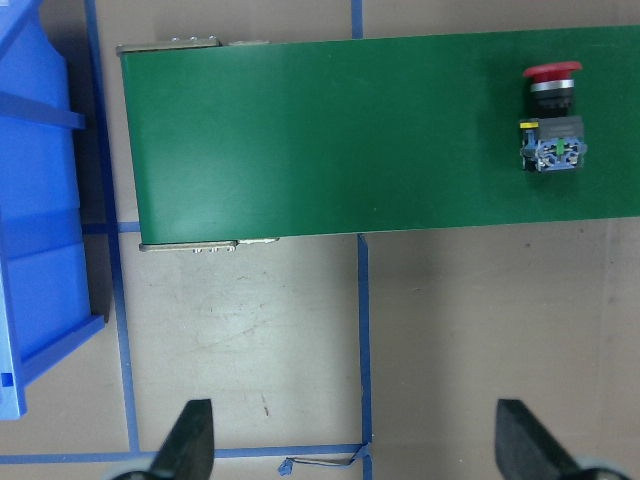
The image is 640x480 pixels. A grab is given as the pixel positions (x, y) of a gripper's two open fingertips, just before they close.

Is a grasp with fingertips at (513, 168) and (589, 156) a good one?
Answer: Yes

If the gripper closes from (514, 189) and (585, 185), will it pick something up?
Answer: No

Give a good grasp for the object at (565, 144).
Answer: [[543, 177], [544, 59]]

